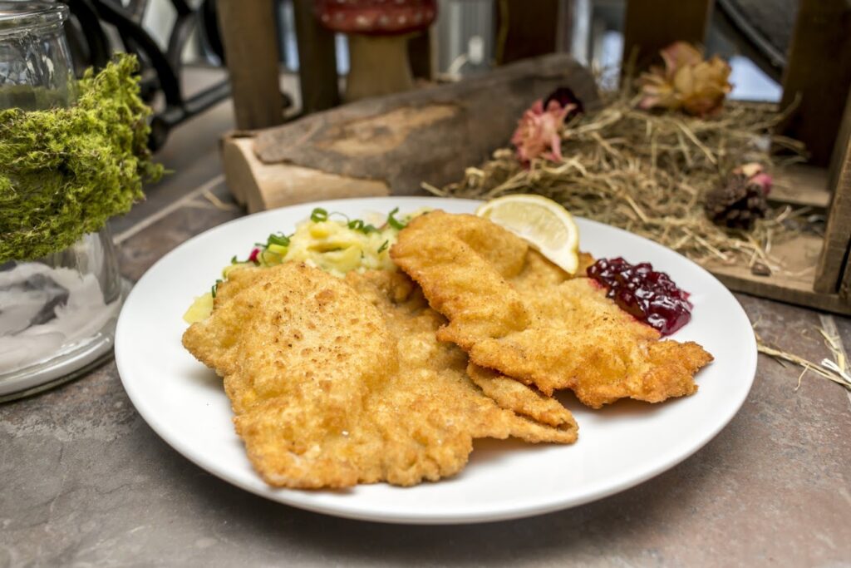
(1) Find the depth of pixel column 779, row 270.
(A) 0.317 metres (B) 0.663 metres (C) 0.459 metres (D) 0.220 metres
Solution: (B) 0.663 metres
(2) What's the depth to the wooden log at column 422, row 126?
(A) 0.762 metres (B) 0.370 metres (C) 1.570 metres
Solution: (A) 0.762 metres
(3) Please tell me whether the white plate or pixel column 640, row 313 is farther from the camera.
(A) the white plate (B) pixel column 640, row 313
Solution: (B) pixel column 640, row 313
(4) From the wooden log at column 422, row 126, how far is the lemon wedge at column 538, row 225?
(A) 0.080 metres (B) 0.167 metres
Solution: (B) 0.167 metres
